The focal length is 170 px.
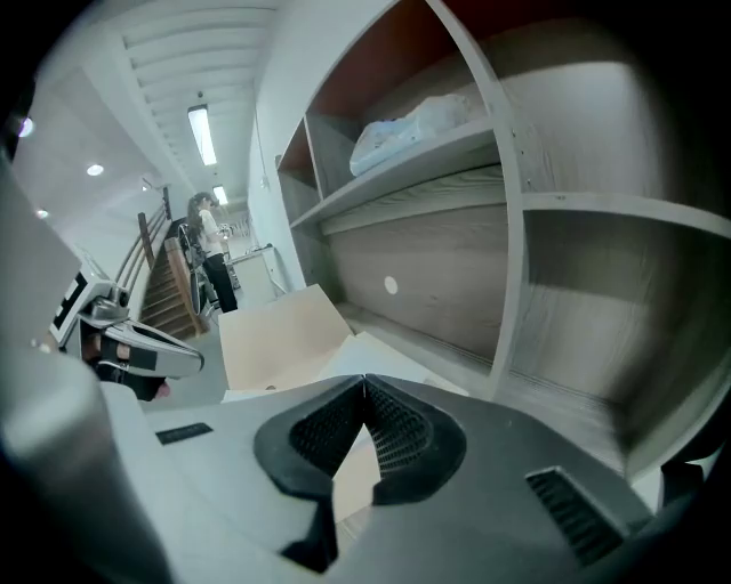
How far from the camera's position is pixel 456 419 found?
0.050 metres

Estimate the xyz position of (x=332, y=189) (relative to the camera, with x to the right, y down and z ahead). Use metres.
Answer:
(-0.062, -0.207, 0.316)

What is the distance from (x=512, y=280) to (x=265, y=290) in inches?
72.04

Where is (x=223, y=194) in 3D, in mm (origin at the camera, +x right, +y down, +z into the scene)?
(-3078, -2142, 2848)

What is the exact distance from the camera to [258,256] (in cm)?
148.0

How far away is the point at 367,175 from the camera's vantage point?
0.199m

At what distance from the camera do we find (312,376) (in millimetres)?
334

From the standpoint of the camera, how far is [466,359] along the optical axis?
0.297 meters

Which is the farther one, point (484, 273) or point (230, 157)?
point (230, 157)

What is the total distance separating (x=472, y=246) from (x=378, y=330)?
32.1 cm

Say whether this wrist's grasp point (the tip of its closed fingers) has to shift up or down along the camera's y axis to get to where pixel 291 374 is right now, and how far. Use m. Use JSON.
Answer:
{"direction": "down", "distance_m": 0.129}

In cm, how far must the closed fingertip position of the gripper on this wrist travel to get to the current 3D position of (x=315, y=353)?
31.8

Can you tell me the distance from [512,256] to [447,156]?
0.401ft

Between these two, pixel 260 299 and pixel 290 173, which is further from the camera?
pixel 260 299

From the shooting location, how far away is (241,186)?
309.2 cm

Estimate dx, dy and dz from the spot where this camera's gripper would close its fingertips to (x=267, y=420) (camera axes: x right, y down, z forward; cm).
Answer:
(-2.6, -0.8, -5.9)

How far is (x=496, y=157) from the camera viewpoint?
0.449 ft

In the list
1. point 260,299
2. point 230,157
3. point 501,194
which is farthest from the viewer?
point 230,157

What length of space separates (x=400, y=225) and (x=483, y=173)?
0.195 metres

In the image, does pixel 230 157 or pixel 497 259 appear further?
pixel 230 157

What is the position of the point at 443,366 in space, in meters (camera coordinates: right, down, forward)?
(0.156, 0.146, 0.300)

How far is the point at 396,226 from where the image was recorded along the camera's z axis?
359 mm

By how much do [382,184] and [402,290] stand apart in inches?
10.12

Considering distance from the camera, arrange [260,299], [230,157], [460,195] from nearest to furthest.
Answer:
[460,195], [260,299], [230,157]

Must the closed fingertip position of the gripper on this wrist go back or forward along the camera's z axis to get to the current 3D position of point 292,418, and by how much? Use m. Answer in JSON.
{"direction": "back", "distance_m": 0.055}

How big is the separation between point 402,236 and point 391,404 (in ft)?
1.124

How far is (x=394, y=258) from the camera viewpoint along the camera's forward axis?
405 mm
